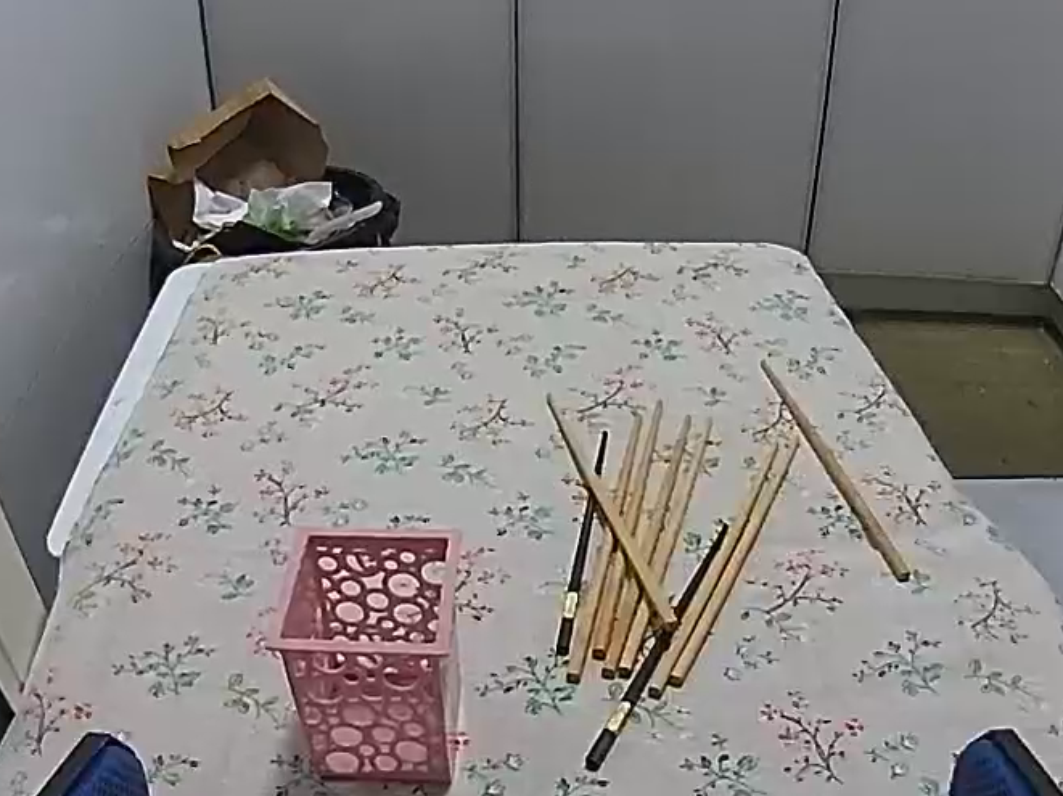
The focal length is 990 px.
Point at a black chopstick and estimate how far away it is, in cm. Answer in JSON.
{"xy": [693, 584], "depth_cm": 57.2}
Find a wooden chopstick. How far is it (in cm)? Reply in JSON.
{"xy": [800, 417], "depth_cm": 70.2}
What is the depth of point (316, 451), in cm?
66.4
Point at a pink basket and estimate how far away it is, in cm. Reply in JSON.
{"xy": [380, 650], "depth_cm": 40.3}
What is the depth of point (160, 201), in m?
1.01
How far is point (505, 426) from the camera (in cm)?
68.8
